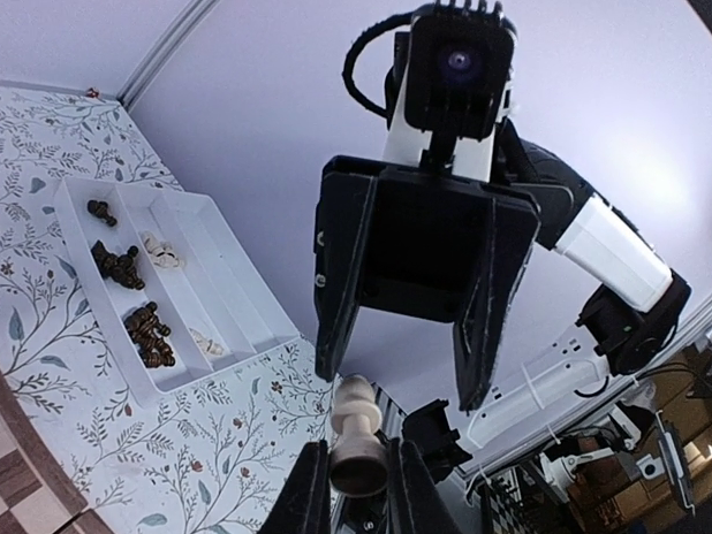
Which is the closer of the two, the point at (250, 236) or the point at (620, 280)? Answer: Looks like the point at (620, 280).
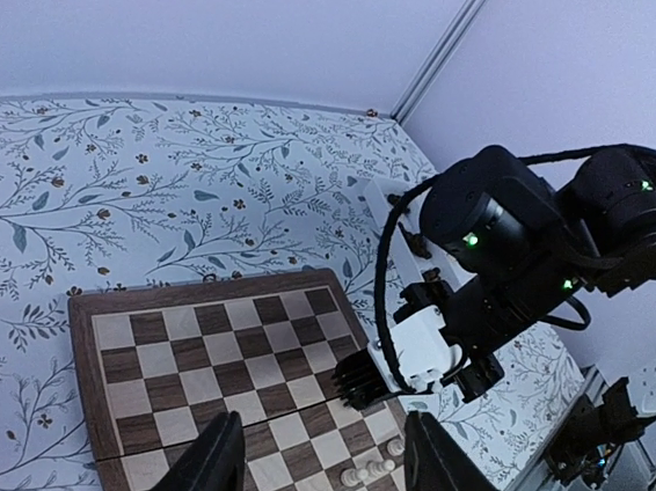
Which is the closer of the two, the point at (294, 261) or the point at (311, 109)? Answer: Looks like the point at (294, 261).
